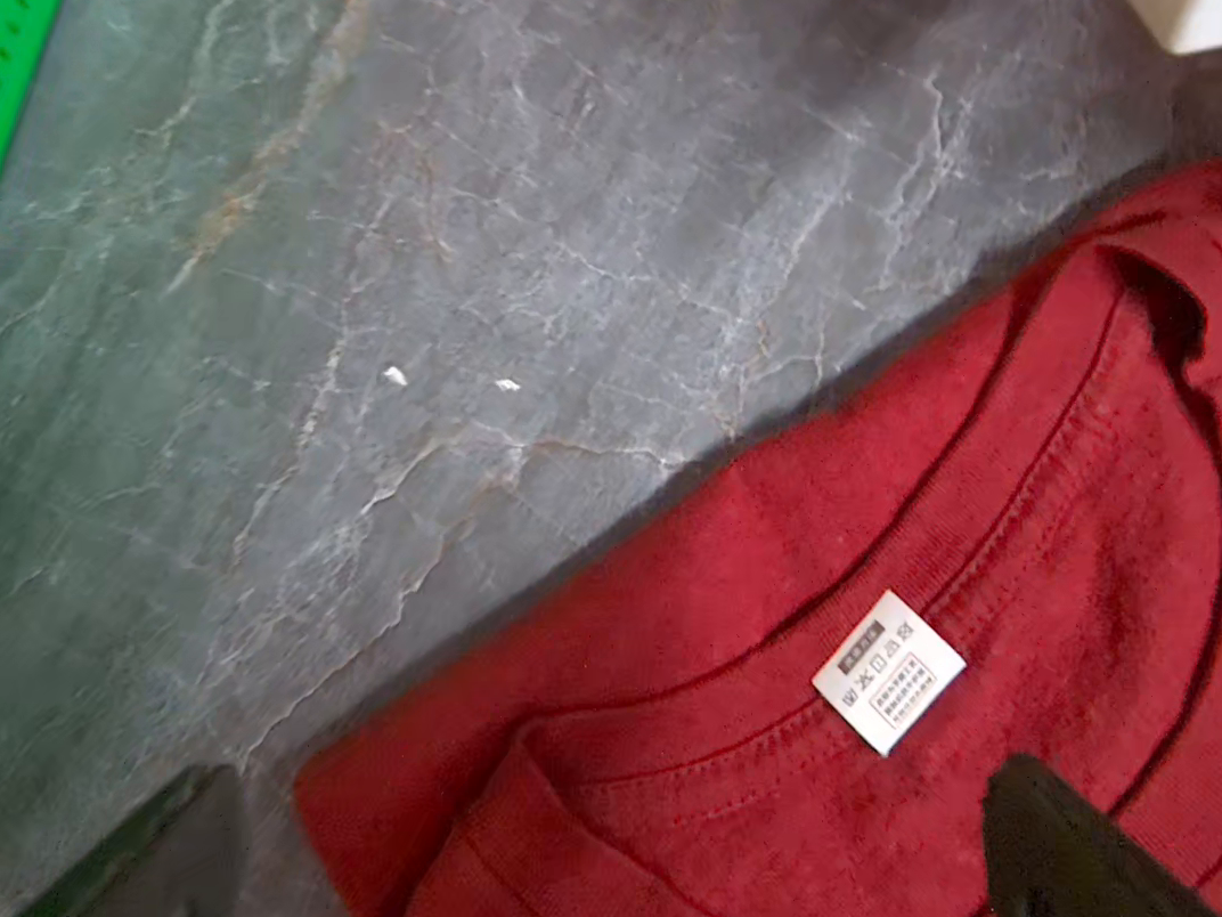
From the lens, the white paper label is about 0.16 meters away.
